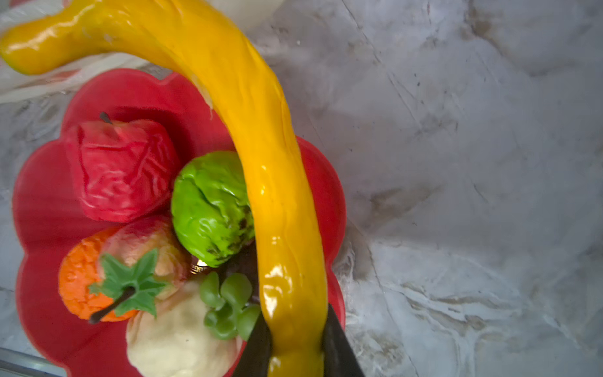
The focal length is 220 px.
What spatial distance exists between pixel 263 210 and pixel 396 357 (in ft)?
0.619

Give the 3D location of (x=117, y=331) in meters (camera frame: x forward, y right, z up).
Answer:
(0.182, -0.156, -0.113)

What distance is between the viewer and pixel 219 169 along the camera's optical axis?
0.435 ft

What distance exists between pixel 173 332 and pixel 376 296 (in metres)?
0.151

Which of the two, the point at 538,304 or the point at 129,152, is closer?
the point at 129,152

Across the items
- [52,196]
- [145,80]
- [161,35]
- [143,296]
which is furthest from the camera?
[52,196]

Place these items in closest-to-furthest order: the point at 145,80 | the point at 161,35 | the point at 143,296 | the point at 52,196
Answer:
the point at 161,35 < the point at 143,296 < the point at 145,80 < the point at 52,196

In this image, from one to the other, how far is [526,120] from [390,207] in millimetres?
118

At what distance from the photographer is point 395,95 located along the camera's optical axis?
181 millimetres

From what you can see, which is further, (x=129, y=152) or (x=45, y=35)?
(x=129, y=152)

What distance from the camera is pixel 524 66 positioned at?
0.171 m

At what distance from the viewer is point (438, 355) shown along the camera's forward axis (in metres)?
0.180

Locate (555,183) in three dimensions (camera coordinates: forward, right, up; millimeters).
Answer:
(170, 192, 4)

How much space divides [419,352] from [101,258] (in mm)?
233

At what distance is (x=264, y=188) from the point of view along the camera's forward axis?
0.076 metres

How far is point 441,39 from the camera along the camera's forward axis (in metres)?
0.177

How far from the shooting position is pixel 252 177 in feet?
0.255

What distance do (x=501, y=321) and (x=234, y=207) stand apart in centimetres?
22.0

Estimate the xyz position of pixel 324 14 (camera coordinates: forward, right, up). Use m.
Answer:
(0.185, 0.019, 0.136)

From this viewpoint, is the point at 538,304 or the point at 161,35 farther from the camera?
the point at 538,304

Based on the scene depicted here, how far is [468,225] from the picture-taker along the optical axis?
177mm

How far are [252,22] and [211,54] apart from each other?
0.480 feet

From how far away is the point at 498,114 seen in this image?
173 mm
